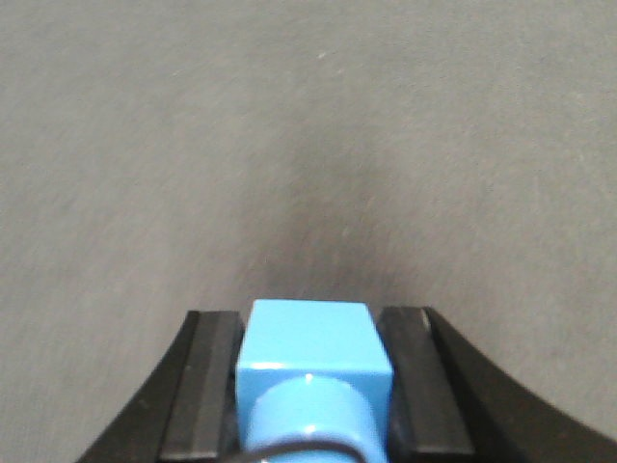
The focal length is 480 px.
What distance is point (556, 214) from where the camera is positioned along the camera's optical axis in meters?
0.284

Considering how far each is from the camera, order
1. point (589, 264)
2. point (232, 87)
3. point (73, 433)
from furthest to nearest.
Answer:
point (232, 87) > point (589, 264) > point (73, 433)

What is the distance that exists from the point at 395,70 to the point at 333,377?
0.262m

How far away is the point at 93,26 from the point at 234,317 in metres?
0.289

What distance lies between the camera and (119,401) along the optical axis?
24.7 centimetres

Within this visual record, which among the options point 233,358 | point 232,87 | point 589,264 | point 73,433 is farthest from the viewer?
point 232,87

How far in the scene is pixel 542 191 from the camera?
289mm

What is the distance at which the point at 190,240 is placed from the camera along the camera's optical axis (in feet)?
0.899

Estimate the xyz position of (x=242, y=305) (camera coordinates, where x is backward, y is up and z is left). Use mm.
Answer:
(-263, -49, 36)

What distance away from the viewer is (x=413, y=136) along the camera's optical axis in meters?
0.297

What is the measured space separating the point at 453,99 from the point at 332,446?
0.272 meters

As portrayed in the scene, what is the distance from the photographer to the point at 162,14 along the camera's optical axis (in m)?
0.322

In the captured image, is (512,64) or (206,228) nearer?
(206,228)

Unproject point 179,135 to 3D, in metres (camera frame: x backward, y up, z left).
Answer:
(-0.295, 0.049, 0.078)

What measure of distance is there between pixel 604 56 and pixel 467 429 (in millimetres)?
328

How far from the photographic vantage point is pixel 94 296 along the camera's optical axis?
0.263 metres

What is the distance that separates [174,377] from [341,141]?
226 mm

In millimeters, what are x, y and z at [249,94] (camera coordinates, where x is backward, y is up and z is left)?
(-305, 78, 37)

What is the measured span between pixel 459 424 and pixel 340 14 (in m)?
0.299

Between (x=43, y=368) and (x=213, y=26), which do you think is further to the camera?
(x=213, y=26)

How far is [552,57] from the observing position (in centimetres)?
31.9

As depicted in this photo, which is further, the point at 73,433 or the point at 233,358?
the point at 73,433

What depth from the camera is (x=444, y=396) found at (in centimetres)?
8.5
